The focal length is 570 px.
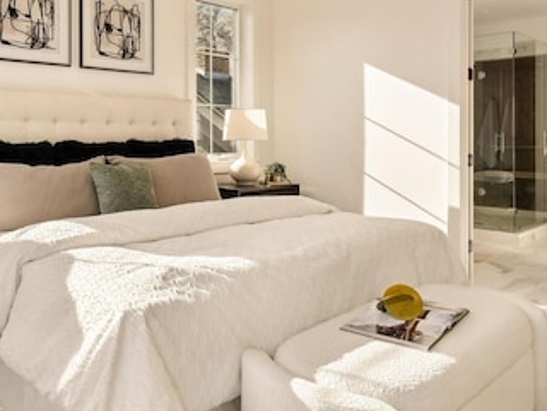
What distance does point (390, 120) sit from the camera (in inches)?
165

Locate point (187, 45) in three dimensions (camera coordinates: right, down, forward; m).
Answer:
(-0.65, -1.20, 4.12)

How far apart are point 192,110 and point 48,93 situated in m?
1.19

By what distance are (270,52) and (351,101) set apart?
916 mm

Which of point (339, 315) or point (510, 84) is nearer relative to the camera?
point (339, 315)

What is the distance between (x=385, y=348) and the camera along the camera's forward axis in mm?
1650

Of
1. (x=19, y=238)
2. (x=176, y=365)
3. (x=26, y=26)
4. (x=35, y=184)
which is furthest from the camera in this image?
(x=26, y=26)

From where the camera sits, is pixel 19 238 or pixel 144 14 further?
pixel 144 14

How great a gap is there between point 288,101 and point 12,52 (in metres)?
2.36

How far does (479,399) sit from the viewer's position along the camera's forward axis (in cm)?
170

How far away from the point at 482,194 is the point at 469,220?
2323 millimetres

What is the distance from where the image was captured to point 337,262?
2.05m

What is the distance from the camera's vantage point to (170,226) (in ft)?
7.36

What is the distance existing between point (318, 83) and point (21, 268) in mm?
3243

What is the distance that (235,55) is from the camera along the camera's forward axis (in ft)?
15.3

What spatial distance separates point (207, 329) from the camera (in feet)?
5.08

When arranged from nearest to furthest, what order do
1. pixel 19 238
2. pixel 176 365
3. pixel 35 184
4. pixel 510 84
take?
pixel 176 365, pixel 19 238, pixel 35 184, pixel 510 84

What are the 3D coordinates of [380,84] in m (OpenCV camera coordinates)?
(0.77, -0.89, 4.23)

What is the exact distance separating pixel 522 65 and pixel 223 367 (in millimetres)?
5715

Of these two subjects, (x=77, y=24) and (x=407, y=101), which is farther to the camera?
(x=407, y=101)

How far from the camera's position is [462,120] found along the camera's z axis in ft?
12.7

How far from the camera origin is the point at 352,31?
171 inches

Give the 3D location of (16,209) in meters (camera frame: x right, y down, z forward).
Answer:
(-1.20, 0.02, 2.52)
